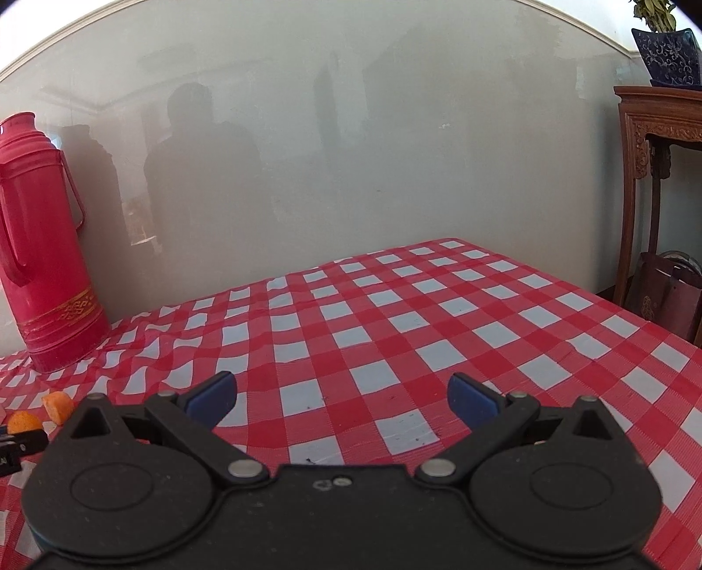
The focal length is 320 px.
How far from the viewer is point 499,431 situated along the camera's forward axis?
0.068 meters

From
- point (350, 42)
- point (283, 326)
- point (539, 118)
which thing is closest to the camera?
point (283, 326)

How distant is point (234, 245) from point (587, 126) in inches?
33.48

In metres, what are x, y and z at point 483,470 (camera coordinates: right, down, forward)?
(0.028, 0.034, 0.053)

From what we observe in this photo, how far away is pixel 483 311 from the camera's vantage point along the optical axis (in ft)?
0.948

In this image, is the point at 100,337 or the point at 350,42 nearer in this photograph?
the point at 100,337

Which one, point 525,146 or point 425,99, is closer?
point 425,99

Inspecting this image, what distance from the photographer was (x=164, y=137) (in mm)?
389

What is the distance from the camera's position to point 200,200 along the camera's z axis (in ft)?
1.434

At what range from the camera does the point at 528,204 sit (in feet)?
1.895

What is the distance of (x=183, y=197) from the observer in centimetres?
42.8

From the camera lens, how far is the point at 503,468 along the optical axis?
0.173 feet

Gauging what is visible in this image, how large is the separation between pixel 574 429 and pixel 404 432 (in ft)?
0.415

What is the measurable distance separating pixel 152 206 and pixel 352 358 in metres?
0.381

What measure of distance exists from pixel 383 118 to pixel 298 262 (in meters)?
0.269

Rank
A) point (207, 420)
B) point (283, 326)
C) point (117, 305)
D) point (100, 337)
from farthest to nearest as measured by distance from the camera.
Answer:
point (117, 305), point (100, 337), point (283, 326), point (207, 420)

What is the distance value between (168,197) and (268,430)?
0.387m

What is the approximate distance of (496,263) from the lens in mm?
392

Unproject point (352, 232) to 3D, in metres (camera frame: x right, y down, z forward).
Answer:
(0.015, -0.102, 0.511)

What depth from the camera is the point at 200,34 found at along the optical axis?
1.121ft

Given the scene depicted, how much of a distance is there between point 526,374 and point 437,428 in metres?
0.079

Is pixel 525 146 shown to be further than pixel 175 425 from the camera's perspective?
Yes

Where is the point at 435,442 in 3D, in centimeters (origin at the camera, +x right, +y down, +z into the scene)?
(5.2, 8.2, 16.7)
